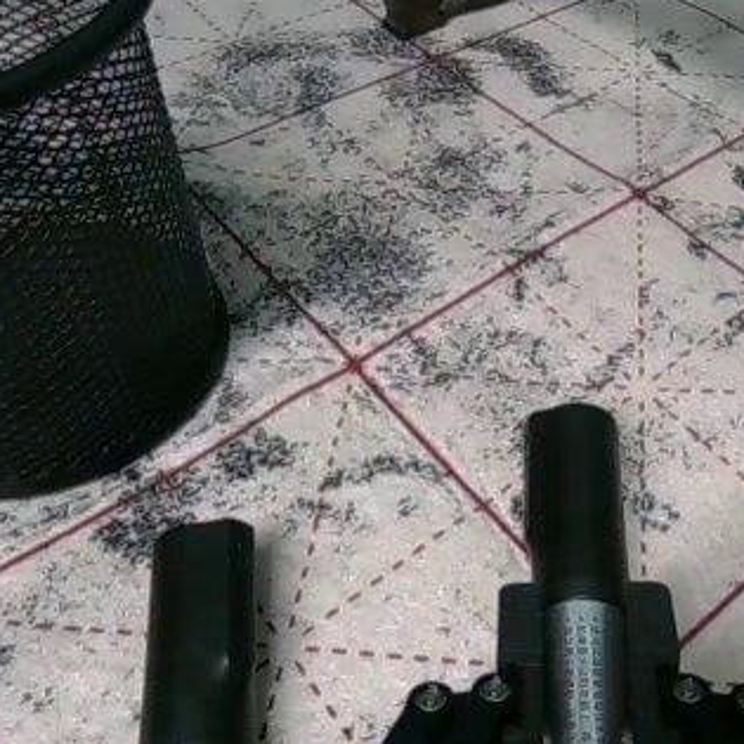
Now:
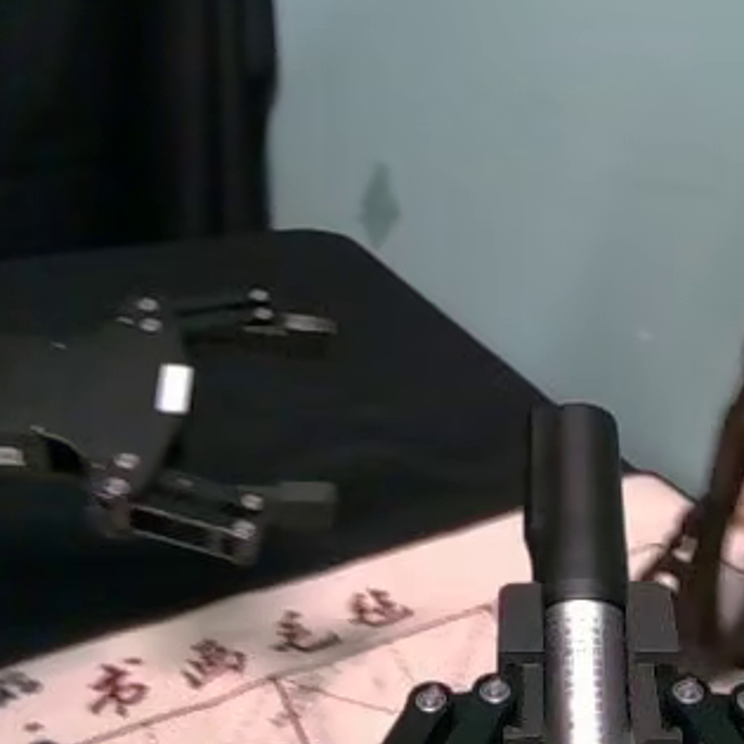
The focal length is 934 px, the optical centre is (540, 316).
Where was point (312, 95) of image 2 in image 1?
out of view
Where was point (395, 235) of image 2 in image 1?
out of view
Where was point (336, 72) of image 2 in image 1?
out of view
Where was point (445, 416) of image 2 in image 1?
out of view
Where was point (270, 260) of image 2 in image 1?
out of view
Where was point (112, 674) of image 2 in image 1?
out of view
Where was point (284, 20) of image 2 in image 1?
out of view
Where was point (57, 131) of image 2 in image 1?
out of view
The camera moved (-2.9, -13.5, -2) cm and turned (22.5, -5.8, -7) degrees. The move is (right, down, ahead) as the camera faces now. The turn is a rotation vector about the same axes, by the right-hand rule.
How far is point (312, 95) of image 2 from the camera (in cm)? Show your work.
Same point in image 1: out of view, so can't triangulate
Depth ≈ 84.9 cm
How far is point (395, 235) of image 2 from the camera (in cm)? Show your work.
Same point in image 1: out of view, so can't triangulate
Depth ≈ 76.5 cm
